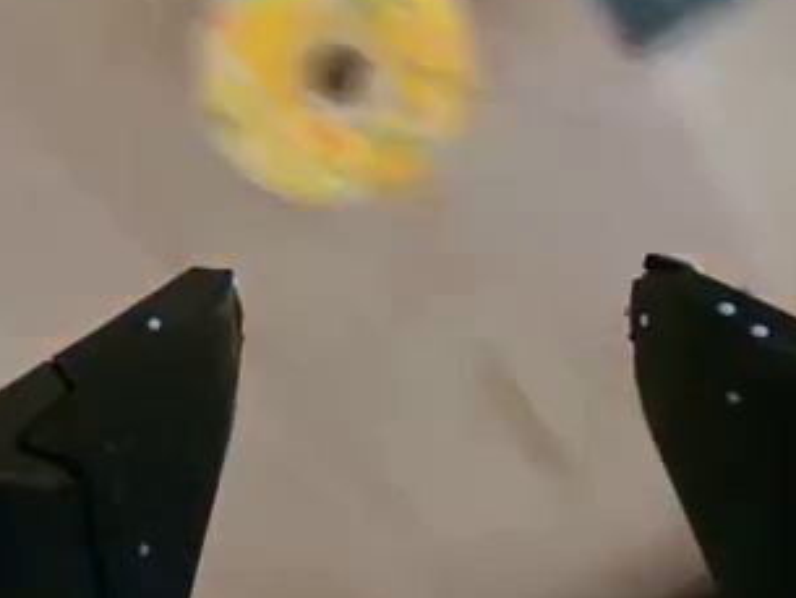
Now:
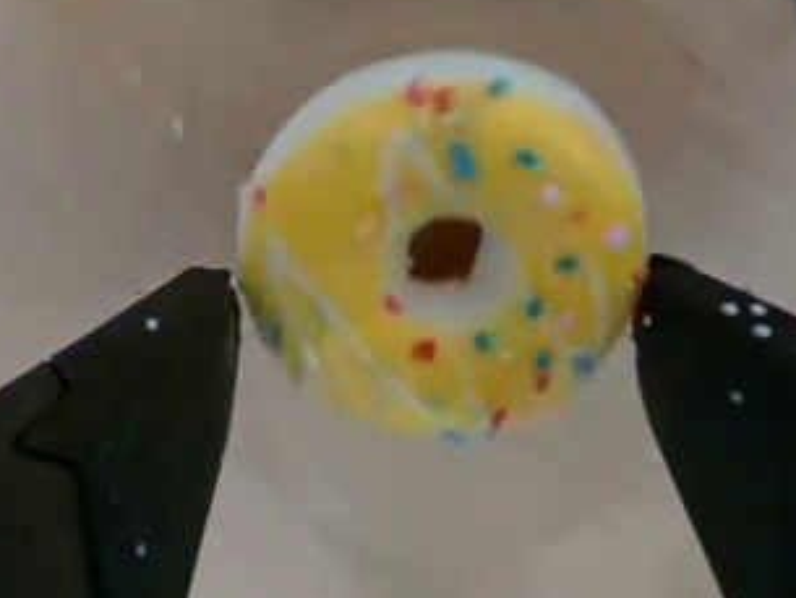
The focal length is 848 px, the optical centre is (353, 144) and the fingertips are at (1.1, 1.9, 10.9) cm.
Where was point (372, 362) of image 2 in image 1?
[301, 144]
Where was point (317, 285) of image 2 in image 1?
[261, 89]
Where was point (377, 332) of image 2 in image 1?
[303, 123]
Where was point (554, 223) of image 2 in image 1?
[416, 54]
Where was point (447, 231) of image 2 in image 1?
[345, 56]
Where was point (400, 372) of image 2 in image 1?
[320, 152]
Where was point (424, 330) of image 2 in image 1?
[334, 122]
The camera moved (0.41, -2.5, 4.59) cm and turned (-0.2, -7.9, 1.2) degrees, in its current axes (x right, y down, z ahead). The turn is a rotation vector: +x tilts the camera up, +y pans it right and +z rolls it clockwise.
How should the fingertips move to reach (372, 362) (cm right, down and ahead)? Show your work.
In image 1: (301, 144)
Lens distortion: small
With the camera's turn undone = (301, 144) rotated by (0.2, 7.9, -1.2) degrees = (418, 141)
Parallax in y = 141 − 362 = -221 px
Pixels from centre = 141 − 144 = -3 px
Depth = (focal length × move down − pixels from centre × move ahead) ÷ parallax = (848 × (-2.5) − (-3) × 4.59) ÷ (-221) = (-2120 − (-13.77)) ÷ (-221) = -2106.23 ÷ (-221) = 9.5 cm
Right of the camera = (x − centre x) × depth ÷ focal length = (372 − 353) × 9.5 ÷ 848 = 0.2 cm
Down from the camera = (y − centre y) × depth ÷ focal length = (362 − 144) × 9.5 ÷ 848 = 2.4 cm
Offset = (right, down, depth) − fingertips = (0.2, 2.4, 9.5) − (1.1, 1.9, 10.9) = (-0.9, 0.5, -1.4) cm
Between the fingers? yes
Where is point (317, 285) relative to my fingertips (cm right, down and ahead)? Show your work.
In image 1: (261, 89)
Lens distortion: small
With the camera's turn undone = (261, 89) rotated by (0.2, 7.9, -1.2) degrees = (377, 87)
Parallax in y = 87 − 285 = -198 px
Pixels from centre = 87 − 144 = -57 px
Depth = (focal length × move down − pixels from centre × move ahead) ÷ parallax = (848 × (-2.5) − (-57) × 4.59) ÷ (-198) = (-2120 − (-261.63)) ÷ (-198) = -1858.37 ÷ (-198) = 9.4 cm
Right of the camera = (x − centre x) × depth ÷ focal length = (317 − 353) × 9.4 ÷ 848 = -0.4 cm
Down from the camera = (y − centre y) × depth ÷ focal length = (285 − 144) × 9.4 ÷ 848 = 1.6 cm
Offset = (right, down, depth) − fingertips = (-0.4, 1.6, 9.4) − (1.1, 1.9, 10.9) = (-1.5, -0.3, -1.5) cm
Between the fingers? yes
